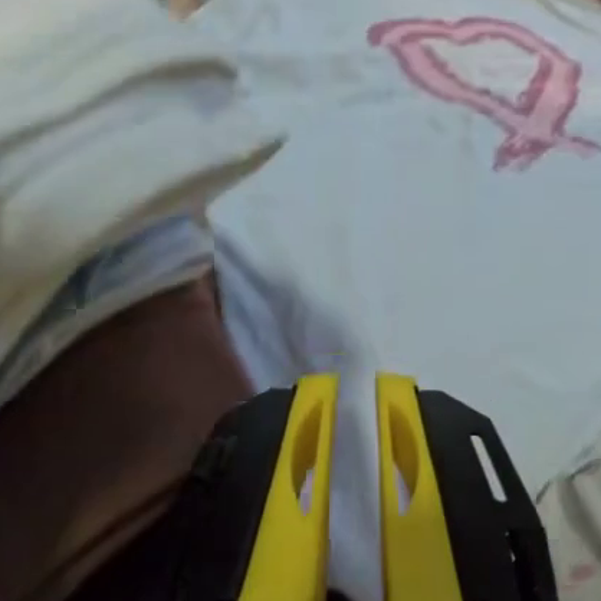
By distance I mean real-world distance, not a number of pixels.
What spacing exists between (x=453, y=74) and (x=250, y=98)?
253mm

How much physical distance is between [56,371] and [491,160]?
41.6 centimetres

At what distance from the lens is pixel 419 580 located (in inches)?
2.26

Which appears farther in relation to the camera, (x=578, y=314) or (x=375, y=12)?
(x=375, y=12)

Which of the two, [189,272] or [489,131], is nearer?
[189,272]

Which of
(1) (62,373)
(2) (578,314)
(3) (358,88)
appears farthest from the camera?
(3) (358,88)

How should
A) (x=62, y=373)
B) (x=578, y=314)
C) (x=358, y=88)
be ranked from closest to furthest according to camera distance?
(x=62, y=373) < (x=578, y=314) < (x=358, y=88)

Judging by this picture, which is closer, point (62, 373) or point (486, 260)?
point (62, 373)

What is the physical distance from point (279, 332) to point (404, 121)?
272 mm

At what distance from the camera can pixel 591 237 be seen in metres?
0.34

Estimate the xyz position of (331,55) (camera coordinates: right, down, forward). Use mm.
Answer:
(30, -310, 467)

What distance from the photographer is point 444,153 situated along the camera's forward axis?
0.39 m

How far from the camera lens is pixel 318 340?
297 millimetres

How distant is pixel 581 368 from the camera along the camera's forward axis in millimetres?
282

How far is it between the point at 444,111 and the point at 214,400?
407 millimetres

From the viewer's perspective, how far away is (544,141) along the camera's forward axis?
40.4 centimetres

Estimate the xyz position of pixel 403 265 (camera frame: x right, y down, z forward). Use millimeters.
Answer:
(83, -30, 326)

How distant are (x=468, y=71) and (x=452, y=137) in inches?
6.02

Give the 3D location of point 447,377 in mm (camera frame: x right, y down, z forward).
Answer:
(109, 55, 283)

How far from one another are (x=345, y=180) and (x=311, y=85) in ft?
0.51

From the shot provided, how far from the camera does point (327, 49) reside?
0.47 metres

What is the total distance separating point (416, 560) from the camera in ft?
0.20

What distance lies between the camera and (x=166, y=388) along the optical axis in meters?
0.16
